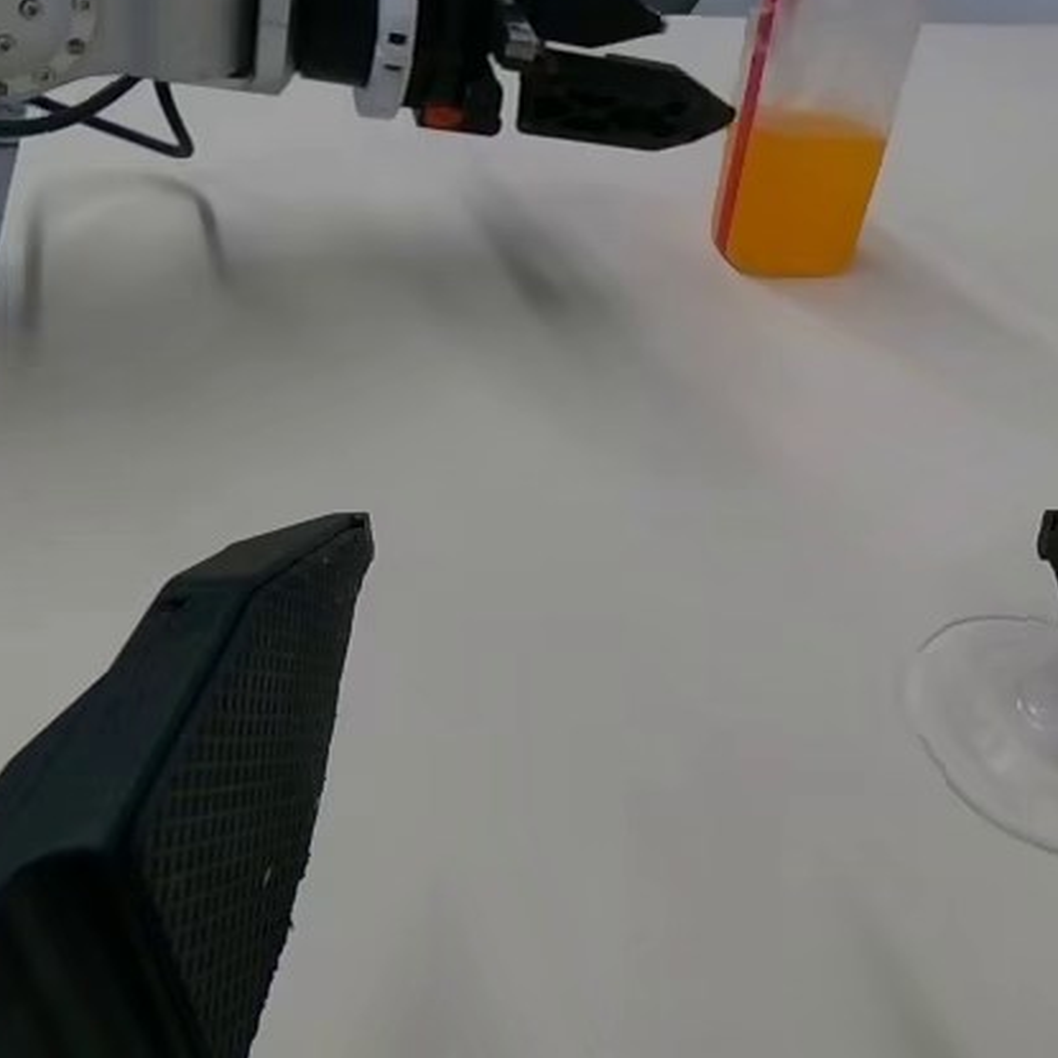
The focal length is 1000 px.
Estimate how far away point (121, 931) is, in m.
0.058
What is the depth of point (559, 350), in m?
0.344
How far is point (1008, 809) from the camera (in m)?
0.216
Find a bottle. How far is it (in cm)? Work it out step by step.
Location: (837, 21)
Edge pixels: (751, 33), (904, 73)
Apparent size = √((904 − 751)² + (73 − 33)²) = 158 px
Real size ≈ 5.8 cm
Distance = focal length × real size ÷ apparent size = 1000 × 5.8 ÷ 158 = 36.7 cm
